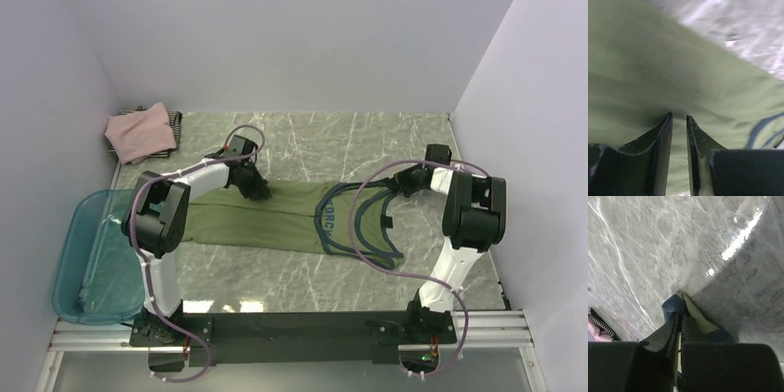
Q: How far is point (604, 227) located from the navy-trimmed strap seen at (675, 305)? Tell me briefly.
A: distance from point (604, 227) to the navy-trimmed strap seen at (675, 305) is roughly 10.4 centimetres
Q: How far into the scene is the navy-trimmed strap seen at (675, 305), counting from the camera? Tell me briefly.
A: The range from the camera to the navy-trimmed strap seen at (675, 305) is 13.4 centimetres.
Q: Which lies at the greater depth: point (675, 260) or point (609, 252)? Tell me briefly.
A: Of point (675, 260) and point (609, 252), the one with the larger depth is point (609, 252).
